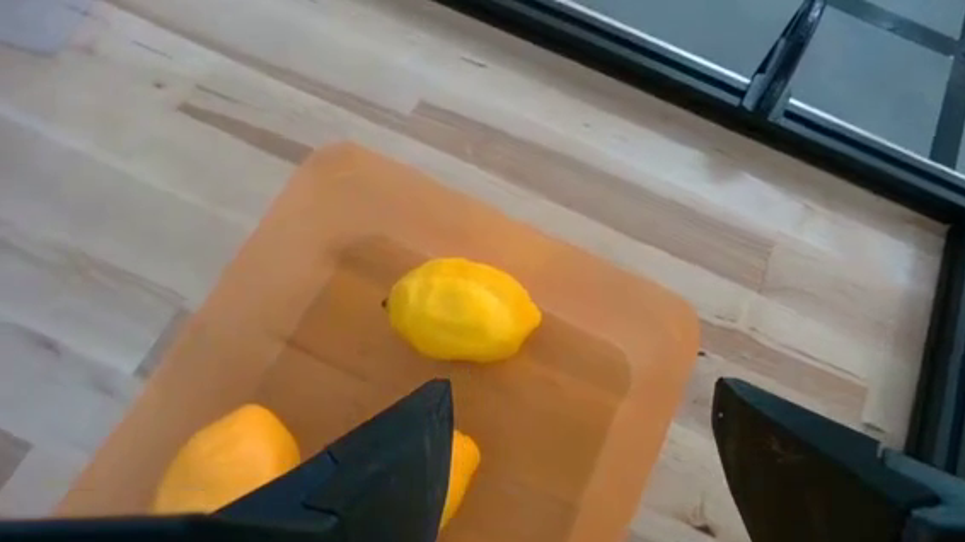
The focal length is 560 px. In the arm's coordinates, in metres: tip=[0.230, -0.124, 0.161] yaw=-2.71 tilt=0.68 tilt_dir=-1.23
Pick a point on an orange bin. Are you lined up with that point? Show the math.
Orange bin: pixel (287, 346)
Spot straight below the gripper: (537, 453)
Error right in the image ≈ -0.128 m
Error up in the image ≈ 0.050 m
Image right, in the arm's axes = (cos(yaw), sin(yaw)) = (cos(-2.71), sin(-2.71)) = (-0.908, -0.418)
Image up, in the arm's axes = (-sin(yaw), cos(yaw)) = (0.418, -0.908)
Move = error right · image right + error up · image up = -0.128 · (-0.908, -0.418) + 0.050 · (0.418, -0.908) = (0.137, 0.008) m
Target = tip + move = (0.230, -0.124) + (0.137, 0.008) = (0.367, -0.116) m
Distance to move = √(0.137² + 0.008²) = 0.137 m
Lined up (within 0.02 m)? 0.137 ≥ 0.02, so no
